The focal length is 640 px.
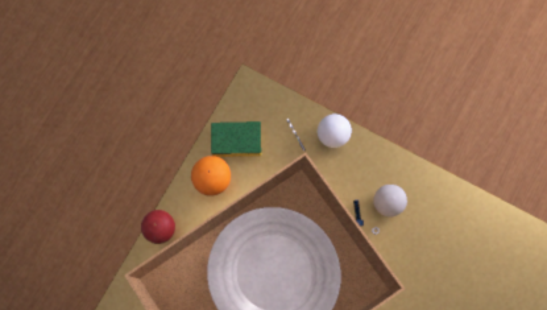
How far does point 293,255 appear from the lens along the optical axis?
3.845 ft

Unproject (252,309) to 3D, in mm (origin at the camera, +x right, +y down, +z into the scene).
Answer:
(-39, 284, 1175)

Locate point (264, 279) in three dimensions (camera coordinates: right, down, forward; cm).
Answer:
(-1.7, 22.8, 117.7)

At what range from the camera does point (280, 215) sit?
3.825 ft

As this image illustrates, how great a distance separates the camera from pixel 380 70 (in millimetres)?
2133

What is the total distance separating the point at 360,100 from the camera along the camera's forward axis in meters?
2.11

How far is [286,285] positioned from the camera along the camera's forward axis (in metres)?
1.17

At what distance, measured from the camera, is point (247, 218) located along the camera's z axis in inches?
46.17

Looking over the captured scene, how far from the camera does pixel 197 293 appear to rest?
124.6 cm

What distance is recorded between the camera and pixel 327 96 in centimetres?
210.9

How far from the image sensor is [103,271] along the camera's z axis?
77.34 inches

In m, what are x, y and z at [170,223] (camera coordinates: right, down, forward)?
(-0.199, 0.133, 1.231)

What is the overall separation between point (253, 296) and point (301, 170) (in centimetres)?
27.8
